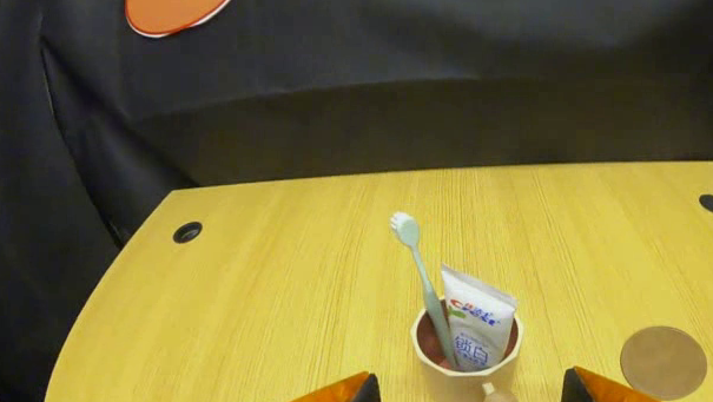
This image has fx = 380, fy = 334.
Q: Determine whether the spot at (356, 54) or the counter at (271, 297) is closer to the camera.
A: counter at (271, 297)
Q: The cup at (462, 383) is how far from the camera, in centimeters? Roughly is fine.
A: 21
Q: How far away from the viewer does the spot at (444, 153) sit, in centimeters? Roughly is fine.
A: 54
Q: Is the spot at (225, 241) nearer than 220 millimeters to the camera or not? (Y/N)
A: N
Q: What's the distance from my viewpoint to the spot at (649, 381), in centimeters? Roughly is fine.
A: 21
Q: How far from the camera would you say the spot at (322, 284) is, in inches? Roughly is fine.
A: 16
